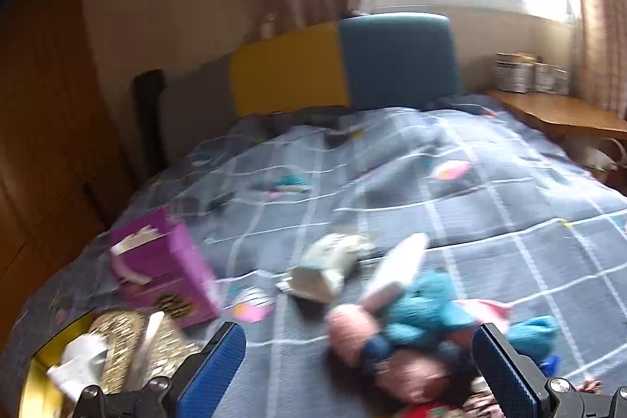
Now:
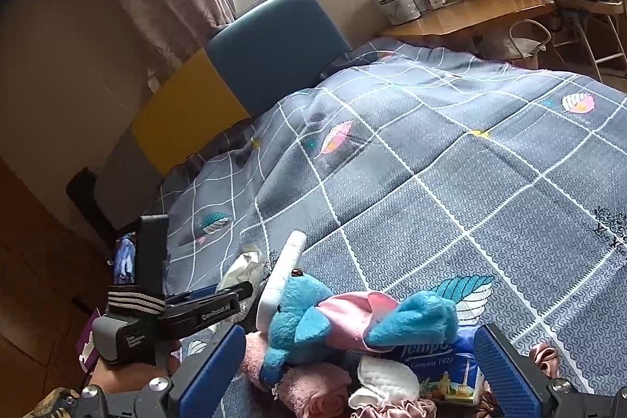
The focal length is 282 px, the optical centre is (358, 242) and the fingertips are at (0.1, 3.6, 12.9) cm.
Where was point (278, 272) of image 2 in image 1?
[403, 261]
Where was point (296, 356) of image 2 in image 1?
[424, 338]
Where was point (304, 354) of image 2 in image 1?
[429, 338]
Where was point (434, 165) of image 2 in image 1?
[530, 231]
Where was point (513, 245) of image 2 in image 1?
[576, 312]
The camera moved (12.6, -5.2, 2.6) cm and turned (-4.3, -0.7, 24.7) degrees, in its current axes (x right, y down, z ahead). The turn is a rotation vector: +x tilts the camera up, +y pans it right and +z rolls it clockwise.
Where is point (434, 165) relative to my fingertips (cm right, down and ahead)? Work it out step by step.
Match in image 1: (530, 231)
Lens distortion: too large to triangulate
Depth by eye ≈ 31.5 cm
Right of the camera ≈ 9.0 cm
Down from the camera ≈ -9.1 cm
Offset = (right, down, depth) - fingertips = (9.0, -9.1, 31.5) - (0.1, 3.6, 12.9) = (8.9, -12.7, 18.6) cm
Would closing now pinch that exact spot? no
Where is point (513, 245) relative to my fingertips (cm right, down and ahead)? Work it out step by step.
Match in image 1: (576, 312)
Lens distortion: too large to triangulate
Depth by eye ≈ 21.6 cm
Right of the camera ≈ 13.4 cm
Down from the camera ≈ 0.3 cm
Offset = (right, down, depth) - fingertips = (13.4, 0.3, 21.6) - (0.1, 3.6, 12.9) = (13.3, -3.3, 8.7) cm
Would closing now pinch that exact spot? no
